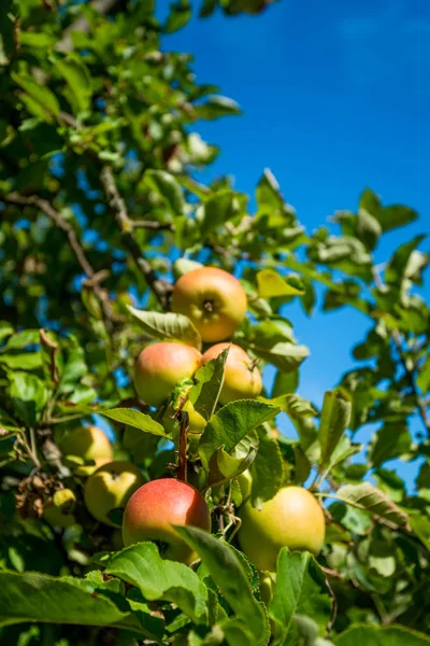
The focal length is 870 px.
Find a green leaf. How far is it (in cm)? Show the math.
Location: (229, 579)
Endpoints: (194, 528), (268, 639)
Size in pixels = √((268 - 194)² + (639 - 528)²) = 133 px
Actual size ≈ 8.5 cm
Distance = focal length × actual size / size in pixels = 870 × 8.5 / 133 = 55.6 cm
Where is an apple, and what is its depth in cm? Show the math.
Location: (163, 516)
Endpoints: (123, 520), (210, 514)
Size in pixels = √((210 - 123)² + (520 - 514)²) = 87 px
Actual size ≈ 6.4 cm
Distance = focal length × actual size / size in pixels = 870 × 6.4 / 87 = 64.0 cm
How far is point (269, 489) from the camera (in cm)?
75.0
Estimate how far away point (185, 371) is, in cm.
76.5
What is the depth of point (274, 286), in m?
0.937
